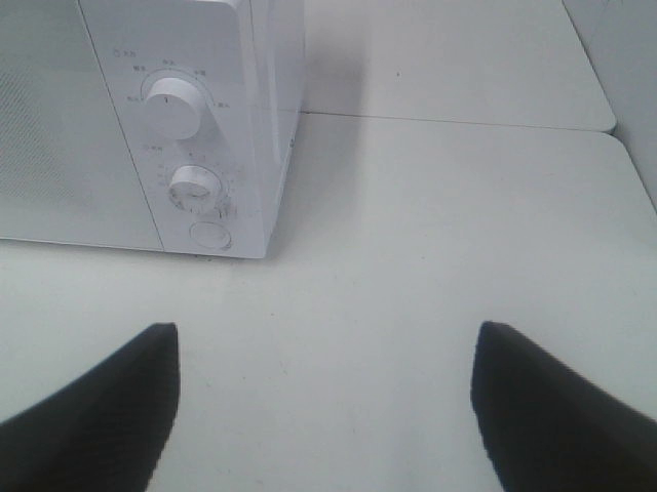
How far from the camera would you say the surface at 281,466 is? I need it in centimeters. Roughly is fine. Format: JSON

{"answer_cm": 36}

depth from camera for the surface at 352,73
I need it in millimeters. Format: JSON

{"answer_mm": 697}

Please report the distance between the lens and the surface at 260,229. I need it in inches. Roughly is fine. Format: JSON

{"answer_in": 17}

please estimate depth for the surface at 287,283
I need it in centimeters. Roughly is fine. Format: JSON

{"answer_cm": 47}

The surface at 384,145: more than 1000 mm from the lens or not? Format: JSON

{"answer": false}

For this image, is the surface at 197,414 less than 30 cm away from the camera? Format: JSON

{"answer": false}

